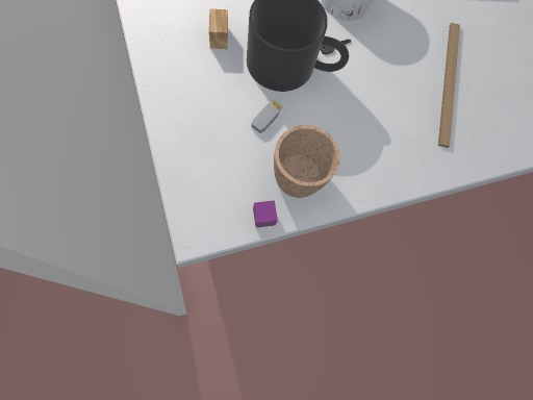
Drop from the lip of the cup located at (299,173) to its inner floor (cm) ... 5.7 cm
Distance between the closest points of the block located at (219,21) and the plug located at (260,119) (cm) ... 9.8 cm
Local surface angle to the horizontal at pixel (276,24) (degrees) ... 90°
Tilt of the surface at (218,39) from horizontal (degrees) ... 90°
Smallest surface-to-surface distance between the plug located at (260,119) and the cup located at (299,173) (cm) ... 4.0 cm
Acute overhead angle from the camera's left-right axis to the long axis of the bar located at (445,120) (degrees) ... 78°
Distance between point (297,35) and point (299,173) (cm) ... 19.5 cm
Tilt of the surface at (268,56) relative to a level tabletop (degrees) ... 90°
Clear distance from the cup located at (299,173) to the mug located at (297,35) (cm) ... 8.1 cm
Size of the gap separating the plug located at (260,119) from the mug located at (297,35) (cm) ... 1.8 cm
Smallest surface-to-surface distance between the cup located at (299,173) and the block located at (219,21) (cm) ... 16.3 cm
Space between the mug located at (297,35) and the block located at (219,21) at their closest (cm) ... 2.7 cm
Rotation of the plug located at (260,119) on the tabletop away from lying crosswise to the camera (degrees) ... 52°
